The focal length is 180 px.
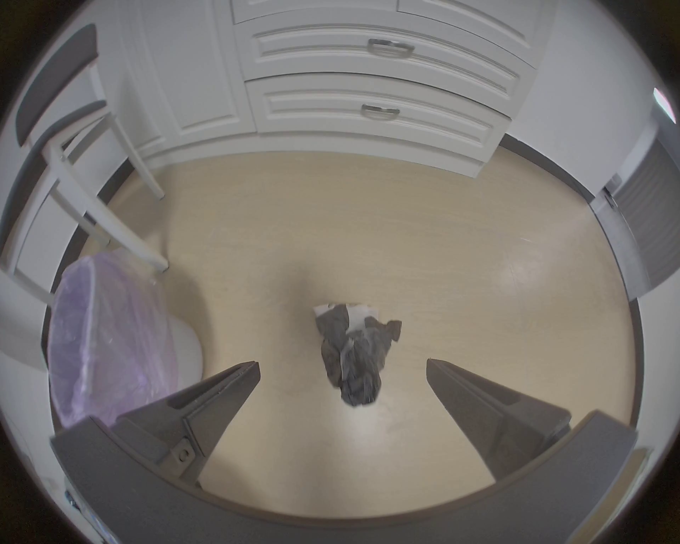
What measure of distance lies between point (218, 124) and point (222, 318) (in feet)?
2.150

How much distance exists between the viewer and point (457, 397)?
0.061m

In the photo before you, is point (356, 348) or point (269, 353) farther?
point (269, 353)

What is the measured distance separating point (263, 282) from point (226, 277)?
0.092 metres

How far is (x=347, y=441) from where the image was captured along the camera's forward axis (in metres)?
0.240

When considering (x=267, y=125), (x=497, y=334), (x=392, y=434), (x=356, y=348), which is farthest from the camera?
(x=267, y=125)

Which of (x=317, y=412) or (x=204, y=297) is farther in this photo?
(x=204, y=297)

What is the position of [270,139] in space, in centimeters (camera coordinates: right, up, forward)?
(-24.3, 46.9, 53.7)

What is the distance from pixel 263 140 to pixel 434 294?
72.2 cm

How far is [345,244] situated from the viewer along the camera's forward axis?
1.331ft

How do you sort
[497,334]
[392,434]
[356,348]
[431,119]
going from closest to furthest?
[356,348], [392,434], [497,334], [431,119]

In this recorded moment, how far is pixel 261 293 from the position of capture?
352mm

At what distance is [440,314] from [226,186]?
69.0 cm

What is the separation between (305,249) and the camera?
15.67 inches

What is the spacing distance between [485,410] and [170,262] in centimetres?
60.7

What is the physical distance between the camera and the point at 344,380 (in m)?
0.159

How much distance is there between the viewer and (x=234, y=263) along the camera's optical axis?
381 millimetres

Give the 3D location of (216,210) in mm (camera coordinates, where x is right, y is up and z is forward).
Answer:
(-355, 179, 454)

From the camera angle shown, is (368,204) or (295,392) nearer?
(295,392)

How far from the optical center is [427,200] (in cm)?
47.8

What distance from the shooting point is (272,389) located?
27.5 cm

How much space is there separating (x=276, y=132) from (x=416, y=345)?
0.736 m

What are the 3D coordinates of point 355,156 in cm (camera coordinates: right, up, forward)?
(5.5, 39.7, 56.4)
